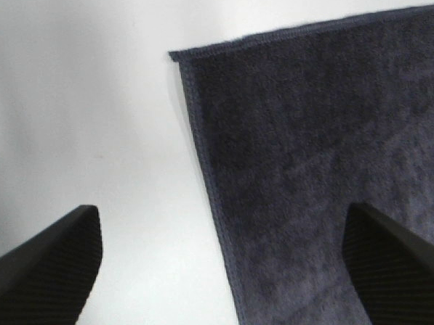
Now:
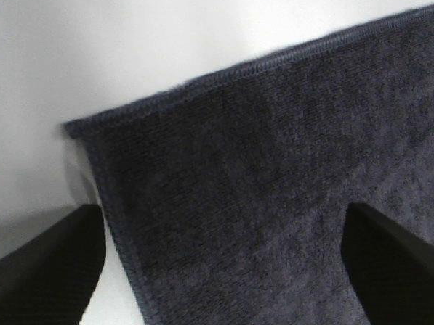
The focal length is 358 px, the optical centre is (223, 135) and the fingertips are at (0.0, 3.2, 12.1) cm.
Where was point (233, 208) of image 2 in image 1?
[272, 133]
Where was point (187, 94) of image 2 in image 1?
[243, 44]
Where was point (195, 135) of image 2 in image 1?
[249, 73]
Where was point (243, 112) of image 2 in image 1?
[281, 63]
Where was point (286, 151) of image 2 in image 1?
[311, 99]
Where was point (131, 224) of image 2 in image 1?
[206, 127]
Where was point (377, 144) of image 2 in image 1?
[384, 107]
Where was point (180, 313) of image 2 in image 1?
[234, 202]
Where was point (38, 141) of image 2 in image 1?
[153, 61]
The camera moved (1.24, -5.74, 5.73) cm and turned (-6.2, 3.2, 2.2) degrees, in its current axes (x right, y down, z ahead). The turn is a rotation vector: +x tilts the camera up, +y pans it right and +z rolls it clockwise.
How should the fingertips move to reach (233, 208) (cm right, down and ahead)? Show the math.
Match in image 1: (272, 133)
Lens distortion: small
Corrected for the turn = (272, 133) rotated by (6.2, -3.2, -2.2) degrees = (251, 93)
Disparity in y = 93 - 208 = -115 px
Pixels from centre = 93 - 135 = -42 px
Depth = (focal length * move down - pixels from centre * move ahead) / disparity = (358 * (-5.74) - (-42) * 5.73) / (-115) = (-2054.92 - (-240.66)) / (-115) = -1814.26 / (-115) = 15.8 cm
Right of the camera = (x - centre x) * depth / focal length = (233 - 223) * 15.8 / 358 = 0.4 cm
Down from the camera = (y - centre y) * depth / focal length = (208 - 135) * 15.8 / 358 = 3.2 cm
Offset = (right, down, depth) - fingertips = (0.4, 3.2, 15.8) - (0.0, 3.2, 12.1) = (0.4, 0.0, 3.7) cm
Would closing now pinch that exact spot? no
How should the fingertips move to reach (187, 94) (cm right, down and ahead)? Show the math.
Match in image 1: (243, 44)
Lens distortion: small
Corrected for the turn = (243, 44) rotated by (6.2, -3.2, -2.2) degrees = (219, 1)
Disparity in y = 1 - 94 = -93 px
Pixels from centre = 1 - 135 = -134 px
Depth = (focal length * move down - pixels from centre * move ahead) / disparity = (358 * (-5.74) - (-134) * 5.73) / (-93) = (-2054.92 - (-767.82)) / (-93) = -1287.1 / (-93) = 13.8 cm
Right of the camera = (x - centre x) * depth / focal length = (187 - 223) * 13.8 / 358 = -1.4 cm
Down from the camera = (y - centre y) * depth / focal length = (94 - 135) * 13.8 / 358 = -1.6 cm
Offset = (right, down, depth) - fingertips = (-1.4, -1.6, 13.8) - (0.0, 3.2, 12.1) = (-1.4, -4.8, 1.7) cm
Would closing now pinch that exact spot? no
